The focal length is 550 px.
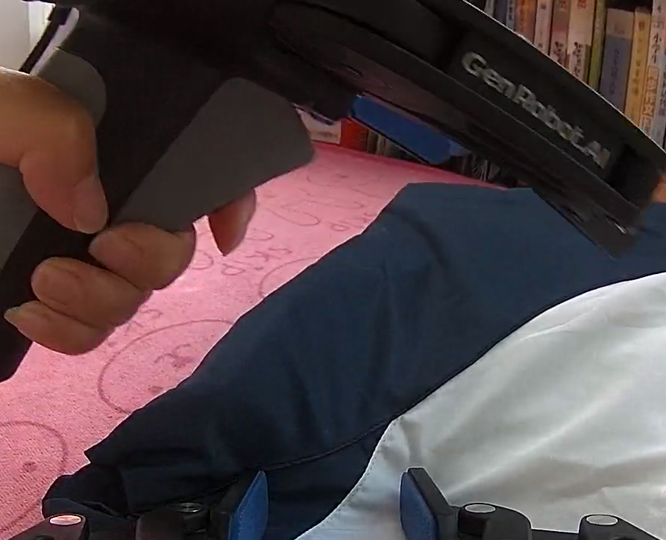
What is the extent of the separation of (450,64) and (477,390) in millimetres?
107

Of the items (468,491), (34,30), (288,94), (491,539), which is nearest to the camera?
(491,539)

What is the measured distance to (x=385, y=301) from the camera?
194 millimetres

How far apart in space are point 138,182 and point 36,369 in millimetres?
155

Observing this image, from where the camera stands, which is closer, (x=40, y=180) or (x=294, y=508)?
(x=40, y=180)

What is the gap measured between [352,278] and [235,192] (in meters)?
0.076

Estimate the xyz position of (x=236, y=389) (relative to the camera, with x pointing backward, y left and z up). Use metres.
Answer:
(-0.155, 0.028, -0.034)

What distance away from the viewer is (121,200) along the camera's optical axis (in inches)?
4.73

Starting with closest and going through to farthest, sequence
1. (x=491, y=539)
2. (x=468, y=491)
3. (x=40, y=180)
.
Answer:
(x=491, y=539)
(x=40, y=180)
(x=468, y=491)

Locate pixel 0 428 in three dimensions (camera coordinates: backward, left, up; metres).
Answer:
(-0.190, 0.135, -0.059)

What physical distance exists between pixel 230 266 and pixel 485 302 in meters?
0.177

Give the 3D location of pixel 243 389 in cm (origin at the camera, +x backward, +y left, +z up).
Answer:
(-15.7, 2.6, -3.4)

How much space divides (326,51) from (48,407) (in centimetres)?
18.2

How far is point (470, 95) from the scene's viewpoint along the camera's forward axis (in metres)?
0.097

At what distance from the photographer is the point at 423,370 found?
177mm

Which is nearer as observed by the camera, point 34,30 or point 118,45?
point 118,45

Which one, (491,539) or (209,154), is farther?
(209,154)

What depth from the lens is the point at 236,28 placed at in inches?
4.10

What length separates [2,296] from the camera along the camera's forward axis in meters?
0.116

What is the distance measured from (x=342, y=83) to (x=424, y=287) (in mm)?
101

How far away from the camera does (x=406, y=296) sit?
198mm

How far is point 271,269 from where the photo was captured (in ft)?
1.077

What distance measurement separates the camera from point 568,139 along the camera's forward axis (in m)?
0.102
